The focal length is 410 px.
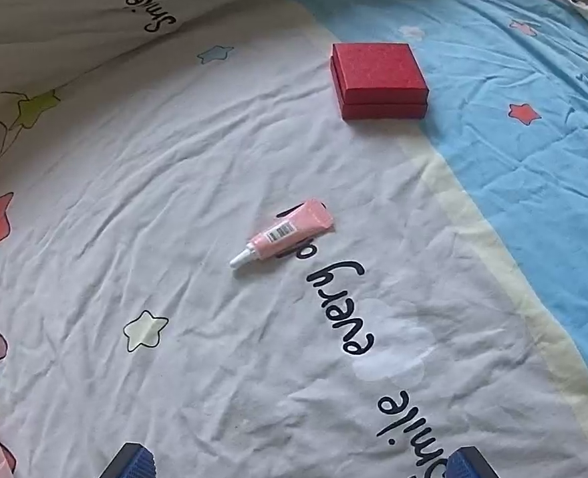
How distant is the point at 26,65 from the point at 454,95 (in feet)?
1.364

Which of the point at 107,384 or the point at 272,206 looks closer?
the point at 107,384

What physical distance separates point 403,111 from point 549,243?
156 millimetres

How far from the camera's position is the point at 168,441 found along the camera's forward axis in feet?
0.740

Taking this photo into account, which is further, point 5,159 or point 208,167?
point 5,159

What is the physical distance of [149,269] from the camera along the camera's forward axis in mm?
282

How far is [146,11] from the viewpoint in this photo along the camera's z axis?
0.367 metres

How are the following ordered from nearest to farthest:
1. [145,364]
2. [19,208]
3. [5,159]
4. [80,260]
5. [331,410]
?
1. [331,410]
2. [145,364]
3. [80,260]
4. [19,208]
5. [5,159]

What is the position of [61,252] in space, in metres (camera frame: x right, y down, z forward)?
(-0.188, 0.002, 0.298)

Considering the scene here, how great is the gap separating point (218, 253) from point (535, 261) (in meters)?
0.229

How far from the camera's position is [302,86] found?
0.354 m

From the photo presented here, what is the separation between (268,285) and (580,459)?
0.249 m

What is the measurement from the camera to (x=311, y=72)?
363 mm

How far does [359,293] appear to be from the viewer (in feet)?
0.862

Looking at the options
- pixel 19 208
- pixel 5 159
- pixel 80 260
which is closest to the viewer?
pixel 80 260

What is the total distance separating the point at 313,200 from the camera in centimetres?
29.4

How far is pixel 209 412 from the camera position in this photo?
0.763ft

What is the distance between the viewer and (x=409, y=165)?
12.11 inches

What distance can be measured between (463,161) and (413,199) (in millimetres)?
60

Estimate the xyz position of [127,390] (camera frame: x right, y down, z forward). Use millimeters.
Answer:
(-112, 95, 243)

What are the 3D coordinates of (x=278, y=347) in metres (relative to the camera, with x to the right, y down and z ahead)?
(-0.010, 0.067, 0.250)

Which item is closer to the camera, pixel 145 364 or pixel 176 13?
pixel 145 364

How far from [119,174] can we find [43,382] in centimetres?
17.8
